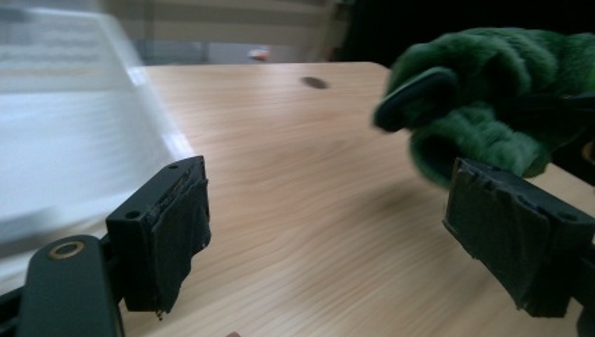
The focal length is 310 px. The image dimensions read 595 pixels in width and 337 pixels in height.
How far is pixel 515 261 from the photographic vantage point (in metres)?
0.071

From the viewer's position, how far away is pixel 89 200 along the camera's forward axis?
227mm

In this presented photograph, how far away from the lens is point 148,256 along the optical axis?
6.3cm

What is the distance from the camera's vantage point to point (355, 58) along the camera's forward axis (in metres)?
0.872

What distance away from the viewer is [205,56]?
4.208 feet

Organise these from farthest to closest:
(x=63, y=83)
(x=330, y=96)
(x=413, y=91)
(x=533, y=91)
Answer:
1. (x=330, y=96)
2. (x=63, y=83)
3. (x=533, y=91)
4. (x=413, y=91)

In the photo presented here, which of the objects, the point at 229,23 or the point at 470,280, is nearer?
the point at 470,280

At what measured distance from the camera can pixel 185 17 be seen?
1.196 meters

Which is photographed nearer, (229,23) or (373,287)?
(373,287)

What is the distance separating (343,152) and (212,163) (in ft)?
0.523

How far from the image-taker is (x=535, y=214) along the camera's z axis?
0.065 m

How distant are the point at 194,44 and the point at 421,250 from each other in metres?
1.266

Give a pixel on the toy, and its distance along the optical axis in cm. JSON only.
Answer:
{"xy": [493, 98], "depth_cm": 22.4}

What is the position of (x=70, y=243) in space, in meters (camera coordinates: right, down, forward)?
(-0.047, 0.016, 0.063)

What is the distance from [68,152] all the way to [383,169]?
31.9 cm

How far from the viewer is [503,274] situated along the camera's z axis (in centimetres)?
7.5

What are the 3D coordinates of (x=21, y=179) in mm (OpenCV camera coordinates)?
(-208, 8, 228)

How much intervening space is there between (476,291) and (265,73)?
430mm
